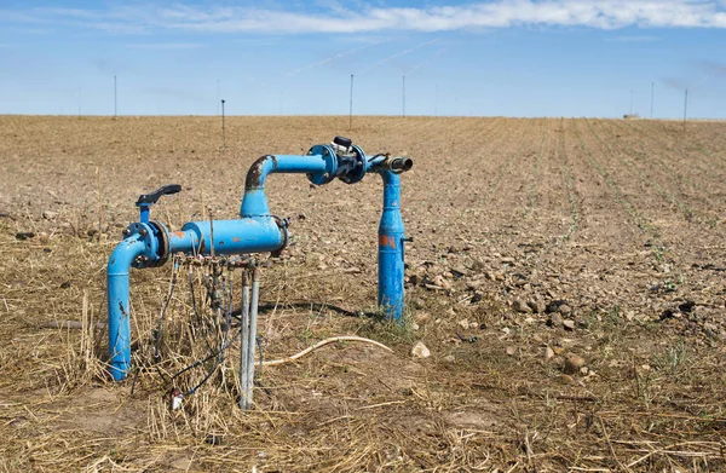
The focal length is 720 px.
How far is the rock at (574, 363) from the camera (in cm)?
413.7
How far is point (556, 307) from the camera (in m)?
5.355
